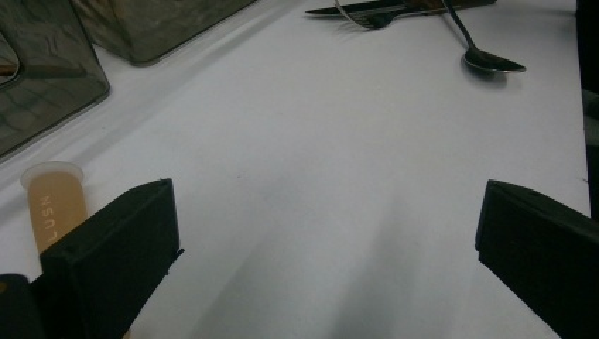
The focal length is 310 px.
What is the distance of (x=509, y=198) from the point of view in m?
0.072

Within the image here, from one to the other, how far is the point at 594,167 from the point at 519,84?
0.261ft

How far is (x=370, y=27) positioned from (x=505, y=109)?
0.122 meters

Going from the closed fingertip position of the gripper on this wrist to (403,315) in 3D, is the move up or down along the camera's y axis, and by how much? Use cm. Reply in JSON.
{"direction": "down", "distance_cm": 5.0}

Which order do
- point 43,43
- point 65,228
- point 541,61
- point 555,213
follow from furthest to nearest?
point 541,61 > point 43,43 > point 65,228 > point 555,213

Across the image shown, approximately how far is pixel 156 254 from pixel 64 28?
13.3 cm

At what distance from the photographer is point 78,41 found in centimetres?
14.9

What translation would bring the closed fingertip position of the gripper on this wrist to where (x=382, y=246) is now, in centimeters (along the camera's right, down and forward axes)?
(2.7, 2.7, 2.3)

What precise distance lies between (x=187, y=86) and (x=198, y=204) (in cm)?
8.6

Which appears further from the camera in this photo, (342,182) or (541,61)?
(541,61)

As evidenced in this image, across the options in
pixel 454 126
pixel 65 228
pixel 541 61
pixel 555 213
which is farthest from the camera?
pixel 541 61

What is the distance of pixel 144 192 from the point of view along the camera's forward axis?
0.072 m

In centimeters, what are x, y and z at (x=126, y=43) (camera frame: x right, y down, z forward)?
(-10.5, -7.7, 18.5)

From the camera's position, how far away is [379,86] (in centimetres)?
20.9

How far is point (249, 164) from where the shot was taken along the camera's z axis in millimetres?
157

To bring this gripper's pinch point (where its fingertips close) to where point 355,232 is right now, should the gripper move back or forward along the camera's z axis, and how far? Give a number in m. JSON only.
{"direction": "forward", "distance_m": 0.026}

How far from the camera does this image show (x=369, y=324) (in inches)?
4.57

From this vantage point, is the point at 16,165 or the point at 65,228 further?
the point at 16,165

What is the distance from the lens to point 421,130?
0.186m

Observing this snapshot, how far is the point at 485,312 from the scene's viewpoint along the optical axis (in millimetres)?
123

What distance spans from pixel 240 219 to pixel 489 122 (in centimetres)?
17.0

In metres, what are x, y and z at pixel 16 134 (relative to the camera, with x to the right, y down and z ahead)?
(-0.134, -0.017, 0.144)

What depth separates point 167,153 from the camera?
15.6cm

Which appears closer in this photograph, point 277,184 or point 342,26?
point 277,184

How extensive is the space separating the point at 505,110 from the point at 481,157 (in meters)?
0.056

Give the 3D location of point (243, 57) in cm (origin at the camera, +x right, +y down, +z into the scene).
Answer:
(-3.9, -7.9, 21.4)

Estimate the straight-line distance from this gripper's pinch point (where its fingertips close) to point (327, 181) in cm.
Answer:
4.2
